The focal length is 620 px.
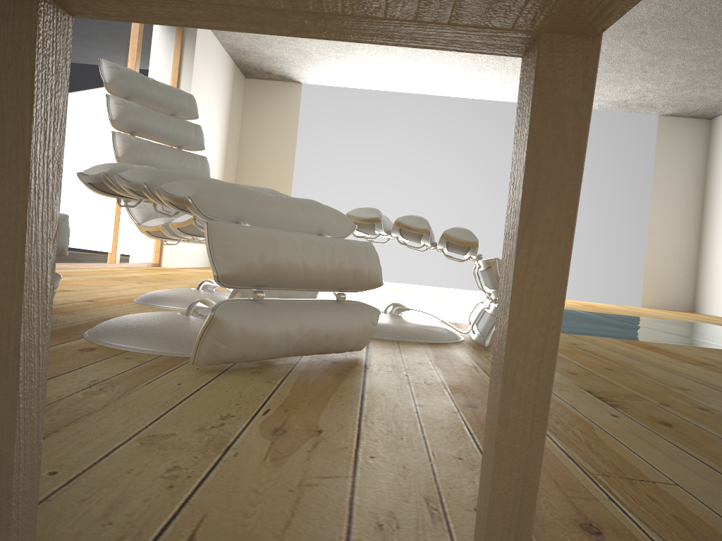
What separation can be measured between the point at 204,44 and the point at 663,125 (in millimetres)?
5676

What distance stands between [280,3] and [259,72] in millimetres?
7826

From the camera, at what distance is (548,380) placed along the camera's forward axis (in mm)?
367

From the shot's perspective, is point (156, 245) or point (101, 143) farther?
point (156, 245)

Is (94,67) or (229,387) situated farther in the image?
(94,67)

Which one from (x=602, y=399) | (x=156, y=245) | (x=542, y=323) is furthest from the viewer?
(x=156, y=245)

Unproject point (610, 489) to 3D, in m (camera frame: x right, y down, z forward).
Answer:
(0.31, 0.29, 0.77)

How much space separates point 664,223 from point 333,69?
4.56 m

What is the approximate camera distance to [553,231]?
36 centimetres

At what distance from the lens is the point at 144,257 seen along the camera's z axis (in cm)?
561

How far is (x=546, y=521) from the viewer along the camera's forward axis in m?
0.65

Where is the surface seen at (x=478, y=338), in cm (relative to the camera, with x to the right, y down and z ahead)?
(38, 28, 203)

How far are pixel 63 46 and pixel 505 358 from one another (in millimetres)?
331

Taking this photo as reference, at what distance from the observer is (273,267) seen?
4.23ft

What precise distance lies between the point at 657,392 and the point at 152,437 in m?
1.24

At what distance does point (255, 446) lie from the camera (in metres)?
0.80

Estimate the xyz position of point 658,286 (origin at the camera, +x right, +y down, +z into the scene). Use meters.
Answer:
(3.76, 0.44, 7.90)

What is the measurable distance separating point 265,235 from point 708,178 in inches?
316

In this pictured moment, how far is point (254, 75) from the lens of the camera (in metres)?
7.93

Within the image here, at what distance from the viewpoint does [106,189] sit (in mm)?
1527

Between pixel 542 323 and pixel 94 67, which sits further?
pixel 94 67

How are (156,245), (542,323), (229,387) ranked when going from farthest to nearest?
(156,245) → (229,387) → (542,323)

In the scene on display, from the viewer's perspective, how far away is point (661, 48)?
574cm
